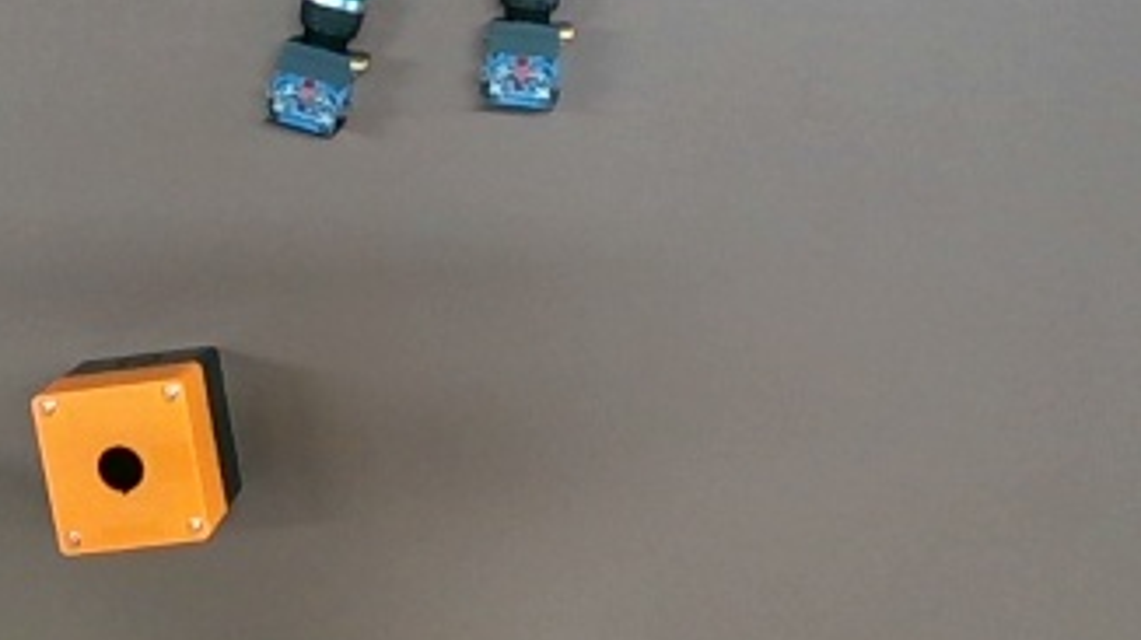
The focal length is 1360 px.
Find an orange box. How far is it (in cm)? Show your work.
Pixel: (134, 431)
Endpoints: (123, 357), (150, 547)
Size in the image = sqrt((150 - 123)**2 + (547 - 357)**2) = 192 px
True size ~ 9.0 cm
Distance = focal length * true size / size in the image = 1360 * 9.0 / 192 = 63.8 cm
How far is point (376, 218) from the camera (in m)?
0.664
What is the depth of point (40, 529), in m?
0.695
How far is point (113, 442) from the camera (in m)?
0.620
